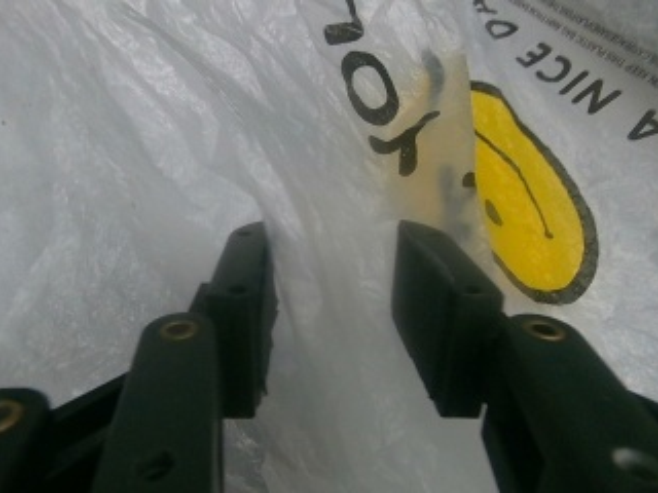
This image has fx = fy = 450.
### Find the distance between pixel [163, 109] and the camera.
The scene depth at pixel [163, 109] is 5.2 in.

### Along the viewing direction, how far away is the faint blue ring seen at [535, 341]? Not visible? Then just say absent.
absent

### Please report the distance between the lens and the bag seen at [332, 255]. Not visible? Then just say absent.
Measured from the camera, the bag seen at [332, 255] is 5.1 in away.

